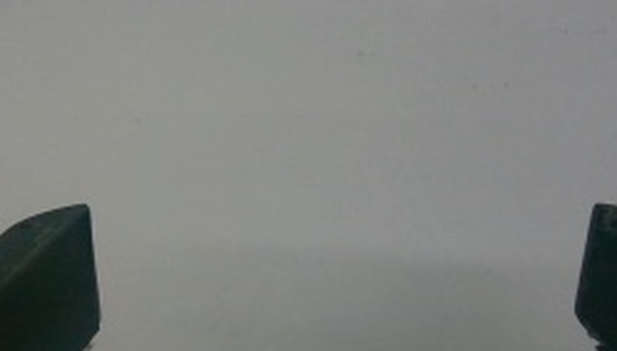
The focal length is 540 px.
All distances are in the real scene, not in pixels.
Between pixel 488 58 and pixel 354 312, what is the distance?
0.420ft

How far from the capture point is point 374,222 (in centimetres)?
18.9

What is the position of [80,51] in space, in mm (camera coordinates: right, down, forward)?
(-119, -65, 279)

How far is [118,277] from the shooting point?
0.19 meters

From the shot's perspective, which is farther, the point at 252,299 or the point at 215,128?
the point at 215,128

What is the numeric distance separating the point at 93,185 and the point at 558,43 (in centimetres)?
20.3

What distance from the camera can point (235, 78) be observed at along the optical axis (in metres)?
0.25

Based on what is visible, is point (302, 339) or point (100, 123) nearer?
point (302, 339)

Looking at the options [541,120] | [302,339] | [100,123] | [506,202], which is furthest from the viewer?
[100,123]

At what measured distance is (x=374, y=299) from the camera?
172mm

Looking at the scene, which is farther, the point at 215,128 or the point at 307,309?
the point at 215,128

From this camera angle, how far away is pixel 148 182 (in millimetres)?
215

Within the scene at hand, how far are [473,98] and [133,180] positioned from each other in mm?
141

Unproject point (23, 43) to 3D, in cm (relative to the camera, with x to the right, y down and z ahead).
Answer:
(-15.7, -7.3, 29.3)

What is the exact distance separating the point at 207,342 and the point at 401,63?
0.468ft

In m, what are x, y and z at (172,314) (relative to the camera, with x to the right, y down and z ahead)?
(-0.046, 0.047, 0.177)

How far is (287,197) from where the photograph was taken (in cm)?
20.1

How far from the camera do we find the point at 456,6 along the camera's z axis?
25.7 cm

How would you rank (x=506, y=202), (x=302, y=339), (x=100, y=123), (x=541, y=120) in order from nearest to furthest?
1. (x=302, y=339)
2. (x=506, y=202)
3. (x=541, y=120)
4. (x=100, y=123)

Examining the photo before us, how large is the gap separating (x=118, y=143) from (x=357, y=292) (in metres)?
0.13

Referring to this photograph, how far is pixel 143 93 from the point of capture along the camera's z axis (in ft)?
0.82

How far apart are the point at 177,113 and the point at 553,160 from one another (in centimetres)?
15.3

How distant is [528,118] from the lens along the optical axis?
0.21 meters
